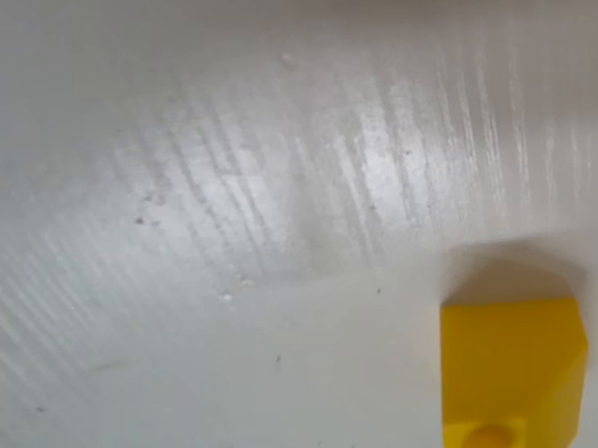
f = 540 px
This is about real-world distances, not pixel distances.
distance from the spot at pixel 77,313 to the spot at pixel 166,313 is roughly 18 mm
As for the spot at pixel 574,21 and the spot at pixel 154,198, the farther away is the spot at pixel 154,198.
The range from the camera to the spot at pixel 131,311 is 138 mm.
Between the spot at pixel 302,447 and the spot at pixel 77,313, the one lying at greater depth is the spot at pixel 302,447.
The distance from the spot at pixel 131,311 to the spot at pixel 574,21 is 110 mm.
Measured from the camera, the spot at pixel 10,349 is 149 mm away.
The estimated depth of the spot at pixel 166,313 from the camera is 138 mm.
